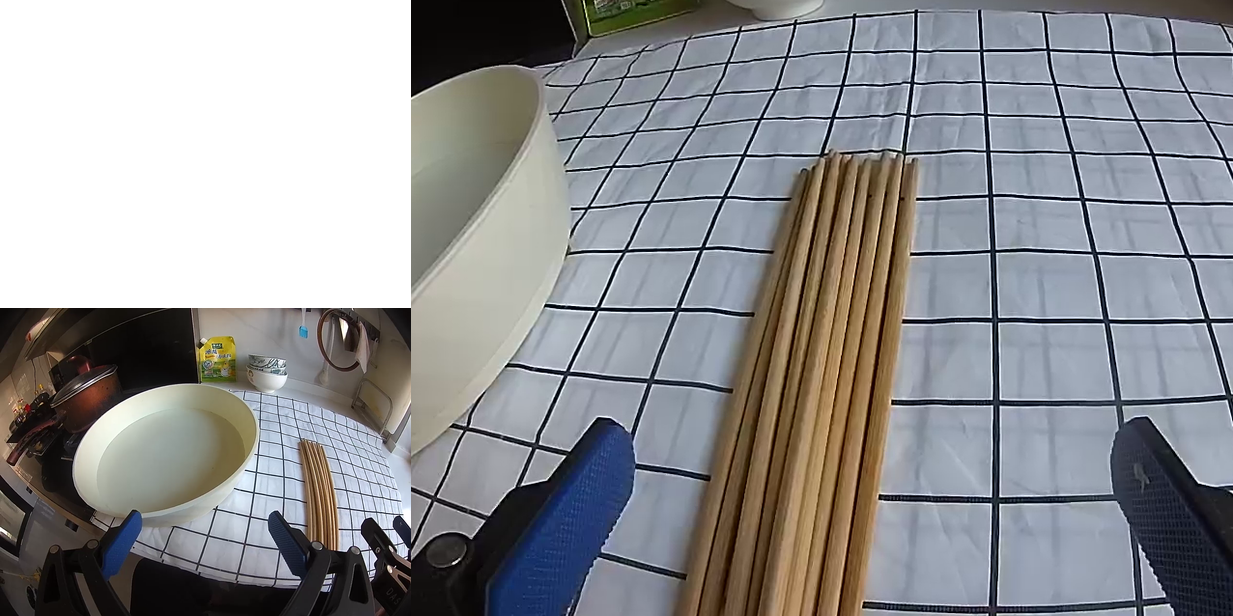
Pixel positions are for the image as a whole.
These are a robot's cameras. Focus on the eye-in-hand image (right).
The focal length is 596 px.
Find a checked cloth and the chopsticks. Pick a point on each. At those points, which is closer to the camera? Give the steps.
Checked cloth: at (1158, 292), depth ≈ 23.7 cm
Chopsticks: at (817, 380), depth ≈ 21.3 cm
Compare the depths: 21.3 < 23.7
Closer: chopsticks
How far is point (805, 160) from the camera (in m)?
0.327
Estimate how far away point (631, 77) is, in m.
0.431
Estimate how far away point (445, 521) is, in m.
0.187
